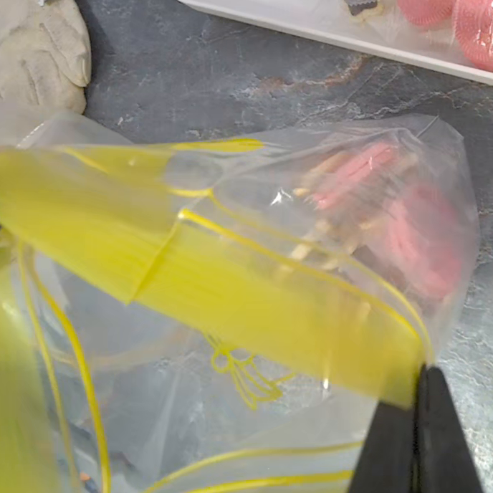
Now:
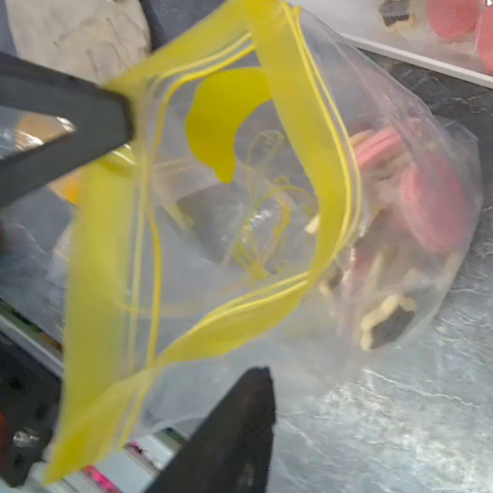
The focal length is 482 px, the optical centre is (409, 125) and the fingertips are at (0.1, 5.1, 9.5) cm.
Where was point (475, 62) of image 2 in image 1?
[454, 52]
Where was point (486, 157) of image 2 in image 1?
[473, 157]
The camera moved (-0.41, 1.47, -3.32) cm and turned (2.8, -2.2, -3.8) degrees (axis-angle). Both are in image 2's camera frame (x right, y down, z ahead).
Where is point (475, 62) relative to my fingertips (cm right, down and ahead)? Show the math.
Same point in image 1: (454, 52)
Lens distortion: small
Corrected for the turn = (454, 52) rotated by (-2.8, 2.2, 3.8) degrees = (476, 79)
Parallax in y = 79 - 62 = 17 px
Pixels from centre = 79 - 125 = -46 px
Depth = (focal length * move down - pixels from centre * move ahead) / parallax = (482 * 1.47 - (-46) * (-3.32)) / 17 = (708.54 - 152.72) / 17 = 555.82 / 17 = 32.7 cm
Right of the camera: about 4.5 cm
Down from the camera: about -4.0 cm
Offset = (right, down, depth) - fingertips = (4.5, -4.0, 32.7) - (0.1, 5.1, 9.5) = (4.4, -9.1, 23.2) cm
If I closed now, would that point be between the fingertips? no
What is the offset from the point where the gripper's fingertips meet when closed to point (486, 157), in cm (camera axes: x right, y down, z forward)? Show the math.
Same point in image 1: (473, 157)
Lens distortion: small
Corrected for the turn = (473, 157) rotated by (-2.8, 2.2, 3.8) degrees = (489, 186)
Parallax in y = 186 - 157 = 29 px
Pixels from centre = 186 - 125 = 61 px
Depth = (focal length * move down - pixels from centre * move ahead) / parallax = (482 * 1.47 - 61 * (-3.32)) / 29 = (708.54 - (-202.52)) / 29 = 911.06 / 29 = 31.4 cm
Right of the camera: about 5.1 cm
Down from the camera: about 1.9 cm
Offset = (right, down, depth) - fingertips = (5.1, 1.9, 31.4) - (0.1, 5.1, 9.5) = (5.0, -3.2, 21.9) cm
If I closed now, would that point be between the fingertips? no
